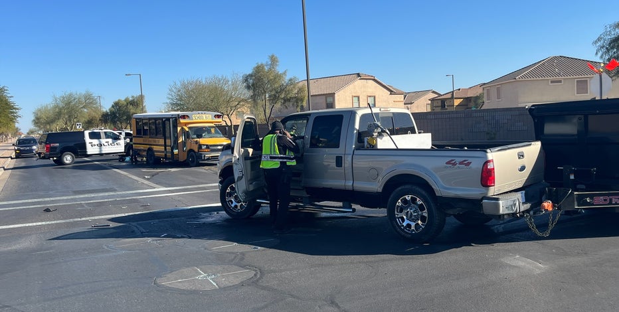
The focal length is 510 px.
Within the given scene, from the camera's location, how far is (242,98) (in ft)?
146

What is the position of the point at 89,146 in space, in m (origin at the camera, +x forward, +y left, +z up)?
(28.42, 12.35, 0.54)

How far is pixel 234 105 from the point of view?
45.2 m

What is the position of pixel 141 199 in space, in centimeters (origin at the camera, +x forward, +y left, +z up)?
(1299, 430, -112)

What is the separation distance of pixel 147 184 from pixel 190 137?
21.5ft

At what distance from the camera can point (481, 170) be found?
6285mm

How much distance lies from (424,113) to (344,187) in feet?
63.6

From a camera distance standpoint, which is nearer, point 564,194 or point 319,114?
point 564,194

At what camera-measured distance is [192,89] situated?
45.7 metres

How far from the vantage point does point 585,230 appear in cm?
760

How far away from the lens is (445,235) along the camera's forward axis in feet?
24.9

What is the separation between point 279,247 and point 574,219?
4963 millimetres

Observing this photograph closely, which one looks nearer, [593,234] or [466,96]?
[593,234]

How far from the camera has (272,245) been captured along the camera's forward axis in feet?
24.2

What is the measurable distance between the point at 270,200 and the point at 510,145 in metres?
3.83

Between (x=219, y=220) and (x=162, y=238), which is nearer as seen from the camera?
(x=162, y=238)

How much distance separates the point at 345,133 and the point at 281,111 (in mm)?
42245

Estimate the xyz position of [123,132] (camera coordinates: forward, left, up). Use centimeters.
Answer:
(3400, 1245, 158)

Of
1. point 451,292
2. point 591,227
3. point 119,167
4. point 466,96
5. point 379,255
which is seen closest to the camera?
point 451,292

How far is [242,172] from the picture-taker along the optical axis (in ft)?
28.1

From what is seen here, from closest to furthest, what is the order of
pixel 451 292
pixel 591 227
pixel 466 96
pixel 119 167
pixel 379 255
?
pixel 451 292 < pixel 379 255 < pixel 591 227 < pixel 119 167 < pixel 466 96

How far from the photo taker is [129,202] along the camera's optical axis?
40.9 feet

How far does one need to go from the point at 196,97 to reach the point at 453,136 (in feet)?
87.8
